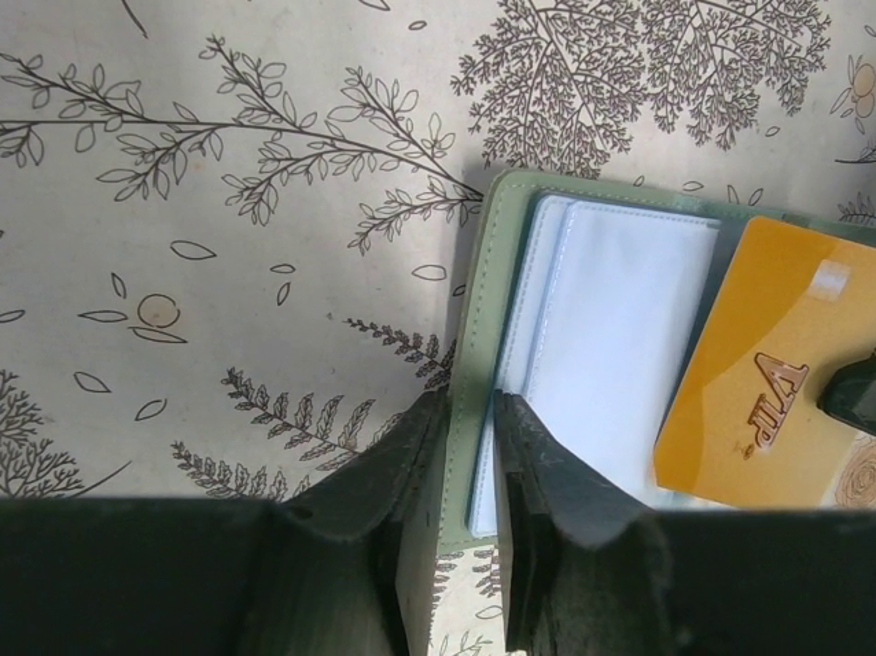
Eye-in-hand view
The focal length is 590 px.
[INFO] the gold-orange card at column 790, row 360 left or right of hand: right
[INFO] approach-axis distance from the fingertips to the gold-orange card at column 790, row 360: 1.9 cm
